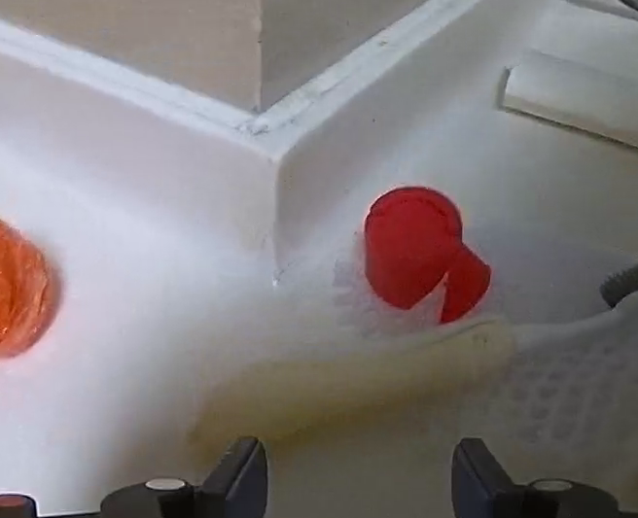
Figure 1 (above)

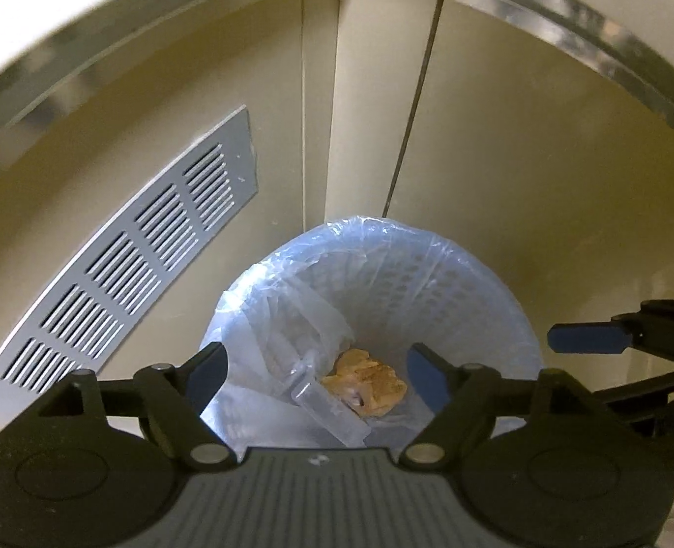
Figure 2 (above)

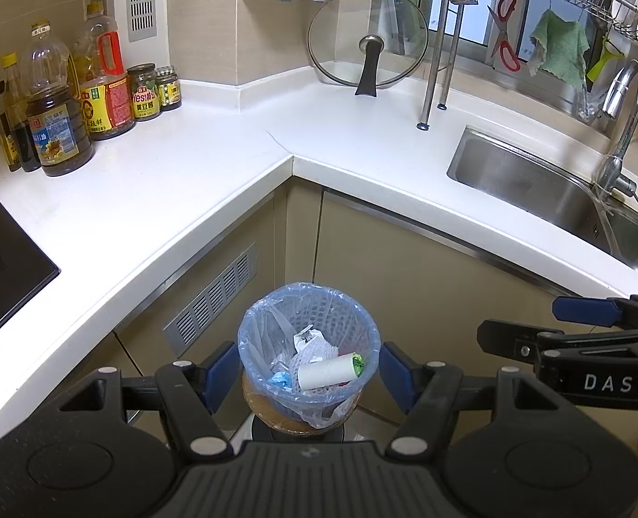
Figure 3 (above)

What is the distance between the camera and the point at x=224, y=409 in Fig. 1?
0.212 m.
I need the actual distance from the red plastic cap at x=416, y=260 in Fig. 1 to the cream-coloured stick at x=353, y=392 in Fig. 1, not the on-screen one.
0.046 m.
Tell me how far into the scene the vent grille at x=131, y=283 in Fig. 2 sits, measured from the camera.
0.186 m.
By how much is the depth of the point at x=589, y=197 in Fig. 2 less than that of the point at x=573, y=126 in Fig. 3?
0.505 m.
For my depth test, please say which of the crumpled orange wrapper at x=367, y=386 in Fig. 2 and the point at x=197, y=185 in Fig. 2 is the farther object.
The crumpled orange wrapper at x=367, y=386 in Fig. 2.
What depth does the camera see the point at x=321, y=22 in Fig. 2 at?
0.203 m.
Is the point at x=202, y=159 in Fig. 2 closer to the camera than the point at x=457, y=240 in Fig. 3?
Yes.
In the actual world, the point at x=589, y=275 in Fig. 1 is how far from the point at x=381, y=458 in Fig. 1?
0.104 m.
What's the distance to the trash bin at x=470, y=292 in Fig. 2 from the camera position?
0.281 m.
